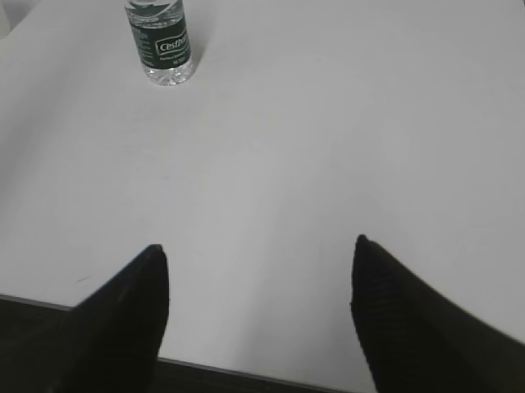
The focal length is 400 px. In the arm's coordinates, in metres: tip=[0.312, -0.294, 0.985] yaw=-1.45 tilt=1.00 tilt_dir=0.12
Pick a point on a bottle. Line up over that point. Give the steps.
Bottle: pixel (162, 45)
Where the gripper would land: (253, 372)
Offset right in the picture ~ -0.100 m
Offset up in the picture ~ 0.321 m
Picture right, in the arm's axes = (cos(yaw), sin(yaw)) = (cos(-1.45), sin(-1.45)) = (0.121, -0.993)
Picture up, in the arm's axes = (-sin(yaw), cos(yaw)) = (0.993, 0.121)
Move = offset right * picture right + offset up * picture up = -0.100 * (0.121, -0.993) + 0.321 * (0.993, 0.121) = (0.307, 0.138) m
Goal = tip + move = (0.312, -0.294) + (0.307, 0.138) = (0.619, -0.156) m
Length of the move = sqrt(0.307**2 + 0.138**2) = 0.337 m
Lined up to begin with (within 0.02 m)? 0.337 >= 0.02, so no
